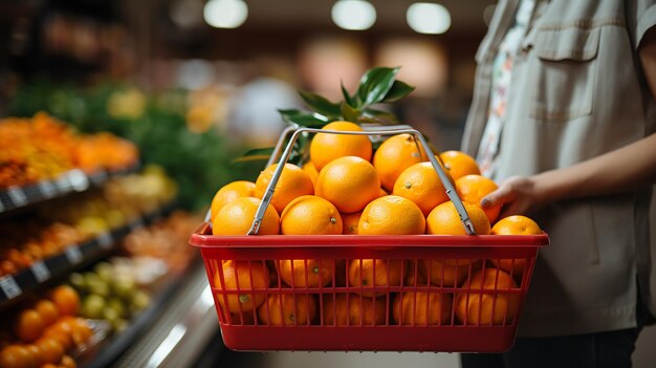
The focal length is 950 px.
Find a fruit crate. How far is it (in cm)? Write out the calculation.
Location: (369, 284)
Endpoints: (209, 281), (526, 287)
Size in pixels = sqrt((526 - 209)**2 + (287 - 281)**2) = 317 px
Real size ~ 37.9 cm
Depth = focal length * real size / size in pixels = 950 * 37.9 / 317 = 113.6 cm
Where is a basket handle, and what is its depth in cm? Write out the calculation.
Location: (365, 132)
Endpoints: (268, 164), (442, 170)
Size in pixels = sqrt((442 - 268)**2 + (170 - 164)**2) = 174 px
Real size ~ 20.2 cm
Depth = focal length * real size / size in pixels = 950 * 20.2 / 174 = 110.3 cm
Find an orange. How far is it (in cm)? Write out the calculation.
Location: (244, 218)
Endpoints: (213, 220), (279, 217)
Size in pixels = sqrt((279 - 213)**2 + (220 - 217)**2) = 66 px
Real size ~ 7.9 cm
Depth = focal length * real size / size in pixels = 950 * 7.9 / 66 = 113.7 cm
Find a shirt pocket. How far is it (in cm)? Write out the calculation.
Location: (564, 72)
Endpoints: (554, 122), (572, 25)
Size in pixels = sqrt((572 - 554)**2 + (122 - 25)**2) = 99 px
Real size ~ 14.5 cm
Depth = focal length * real size / size in pixels = 950 * 14.5 / 99 = 139.1 cm
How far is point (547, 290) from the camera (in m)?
1.423
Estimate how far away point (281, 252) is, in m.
1.109
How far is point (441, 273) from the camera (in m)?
1.116
